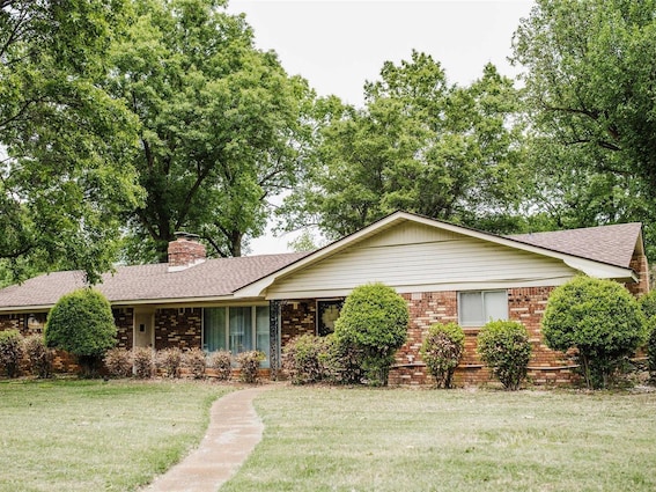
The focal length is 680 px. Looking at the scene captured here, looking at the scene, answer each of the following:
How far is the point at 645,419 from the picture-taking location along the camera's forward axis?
9636mm

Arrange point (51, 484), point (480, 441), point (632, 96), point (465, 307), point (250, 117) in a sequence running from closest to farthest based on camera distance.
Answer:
point (51, 484), point (480, 441), point (465, 307), point (632, 96), point (250, 117)

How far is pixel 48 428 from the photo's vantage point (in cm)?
1007

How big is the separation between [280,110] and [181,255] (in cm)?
1008

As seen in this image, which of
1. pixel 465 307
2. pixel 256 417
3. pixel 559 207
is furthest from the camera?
pixel 559 207

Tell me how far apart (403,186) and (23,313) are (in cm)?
1686

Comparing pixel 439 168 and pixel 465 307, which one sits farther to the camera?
pixel 439 168

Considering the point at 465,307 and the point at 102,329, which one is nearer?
the point at 465,307

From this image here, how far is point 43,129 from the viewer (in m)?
16.6

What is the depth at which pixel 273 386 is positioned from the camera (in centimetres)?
1748

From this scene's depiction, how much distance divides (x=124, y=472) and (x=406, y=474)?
114 inches

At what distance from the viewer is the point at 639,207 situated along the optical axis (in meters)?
29.3

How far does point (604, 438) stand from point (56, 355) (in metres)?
19.2

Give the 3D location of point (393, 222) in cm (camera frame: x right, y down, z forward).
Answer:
(166, -58, 1721)

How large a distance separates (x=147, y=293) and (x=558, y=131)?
758 inches

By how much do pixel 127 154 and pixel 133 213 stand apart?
611 inches

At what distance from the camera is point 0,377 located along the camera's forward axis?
2234 centimetres

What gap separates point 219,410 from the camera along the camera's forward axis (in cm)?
1265

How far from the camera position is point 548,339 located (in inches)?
548

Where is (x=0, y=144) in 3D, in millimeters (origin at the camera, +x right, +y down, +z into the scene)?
(-8658, -2692, 17834)

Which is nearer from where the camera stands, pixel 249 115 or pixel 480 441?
pixel 480 441

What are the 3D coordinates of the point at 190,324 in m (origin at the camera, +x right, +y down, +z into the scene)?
(-4.30, 2.46, 21.17)

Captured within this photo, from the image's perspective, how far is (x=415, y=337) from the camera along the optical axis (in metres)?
16.9
